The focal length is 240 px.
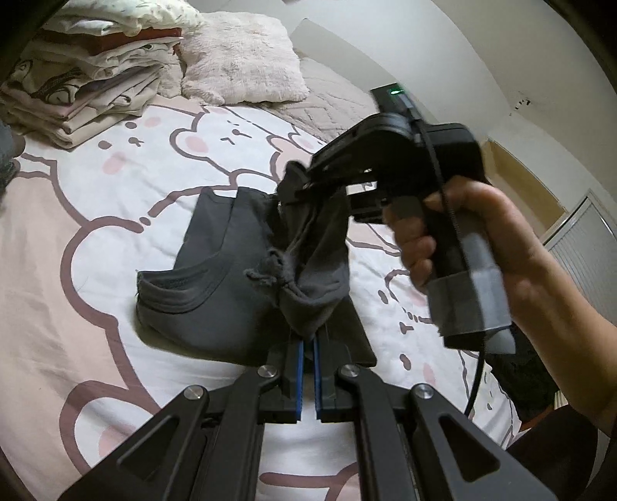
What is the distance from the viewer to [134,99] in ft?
0.763

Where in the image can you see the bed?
(77, 216)

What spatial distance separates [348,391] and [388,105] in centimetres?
20.4

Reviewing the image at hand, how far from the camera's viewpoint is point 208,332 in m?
0.156

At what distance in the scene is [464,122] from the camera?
1.069 metres

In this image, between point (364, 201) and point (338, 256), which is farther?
point (364, 201)

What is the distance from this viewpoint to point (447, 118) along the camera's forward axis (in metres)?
1.063

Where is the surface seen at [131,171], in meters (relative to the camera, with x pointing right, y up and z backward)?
(-0.208, 0.112, -0.211)

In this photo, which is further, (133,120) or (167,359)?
(133,120)

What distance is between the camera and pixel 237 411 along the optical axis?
0.058 m

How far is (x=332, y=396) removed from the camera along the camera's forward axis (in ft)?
0.232

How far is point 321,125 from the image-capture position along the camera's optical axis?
64.7cm

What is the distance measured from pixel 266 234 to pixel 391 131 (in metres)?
0.166

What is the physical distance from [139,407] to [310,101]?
0.801 meters

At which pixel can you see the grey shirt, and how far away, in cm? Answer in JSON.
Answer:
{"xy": [216, 270], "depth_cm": 18.7}

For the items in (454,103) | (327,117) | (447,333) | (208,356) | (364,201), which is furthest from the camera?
(454,103)

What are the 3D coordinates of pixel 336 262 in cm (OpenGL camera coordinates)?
(1.8, 0.1, -14.1)

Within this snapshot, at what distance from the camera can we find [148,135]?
0.263m

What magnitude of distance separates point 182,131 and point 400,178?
366 millimetres
